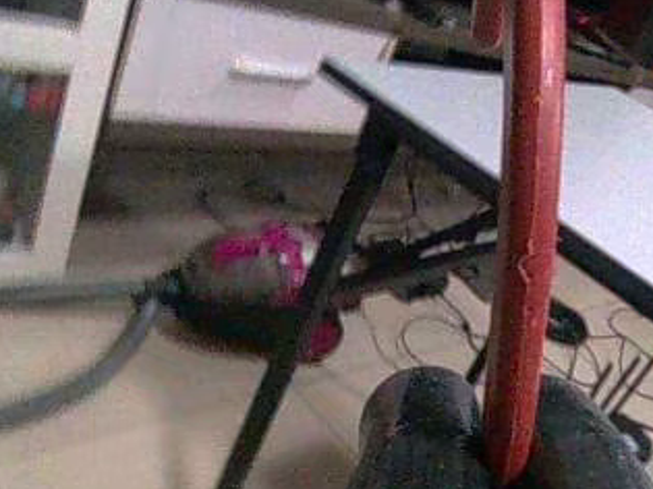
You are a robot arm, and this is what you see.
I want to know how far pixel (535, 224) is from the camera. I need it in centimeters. ~6.9 centimeters
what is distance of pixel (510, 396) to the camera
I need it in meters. ~0.069 meters
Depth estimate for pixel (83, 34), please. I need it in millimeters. ~1208 millimeters
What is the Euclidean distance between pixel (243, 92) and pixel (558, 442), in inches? ~54.2 inches
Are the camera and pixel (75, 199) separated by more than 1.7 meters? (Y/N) N
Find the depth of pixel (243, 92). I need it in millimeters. ~1416 millimeters
